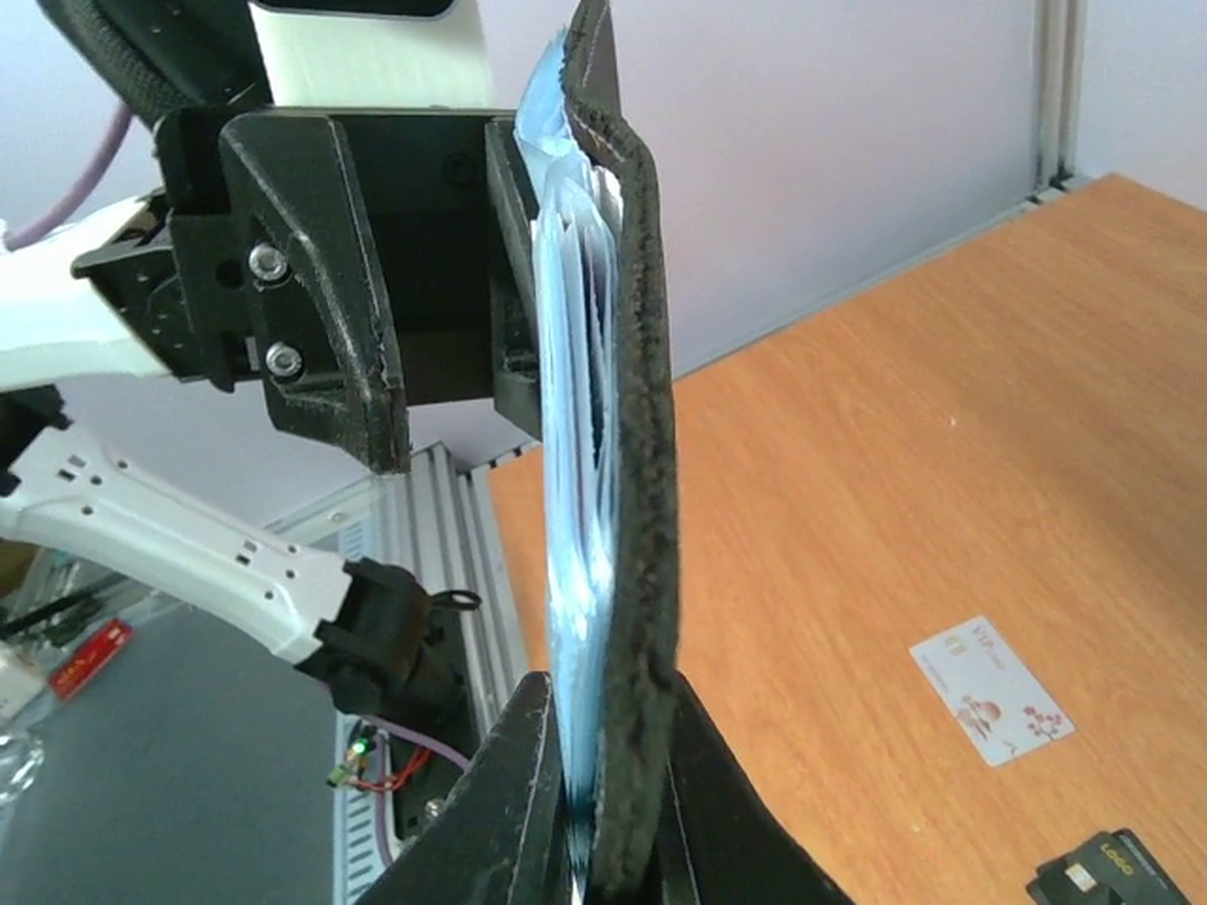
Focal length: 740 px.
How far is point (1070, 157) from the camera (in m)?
0.78
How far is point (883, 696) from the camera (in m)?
0.47
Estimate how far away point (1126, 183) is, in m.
0.72
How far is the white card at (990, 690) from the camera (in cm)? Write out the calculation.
Physical size ~ 5.6 cm
Opposite edges: (954, 718), (1025, 665)
Apparent size = sqrt((1025 - 954)**2 + (718 - 665)**2) = 89 px
Depth = focal length * physical size / apparent size = 740 * 5.6 / 89 = 46.6 cm
